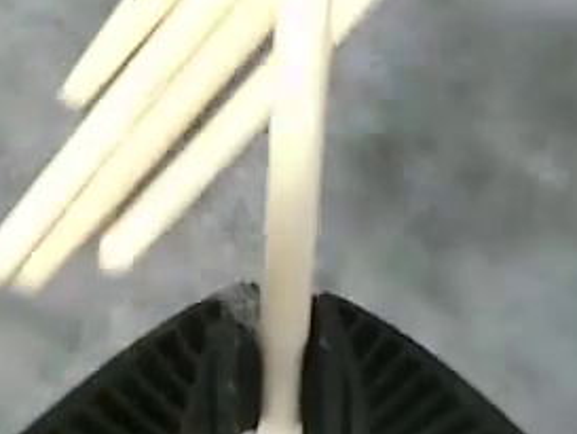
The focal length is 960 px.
Q: depth of pixel column 339, row 219
Roughly is fine.
A: approx. 0.16 m
Q: At what distance from the camera does pixel column 354, row 20 appear? Roughly is fine.
A: approx. 0.14 m
Q: How far away from the viewer does pixel column 237, row 219 sit? Roughly is fine.
A: approx. 0.16 m
Q: Check: pixel column 457, row 244 nearer than 0.4 m to camera? Answer yes or no.
A: yes
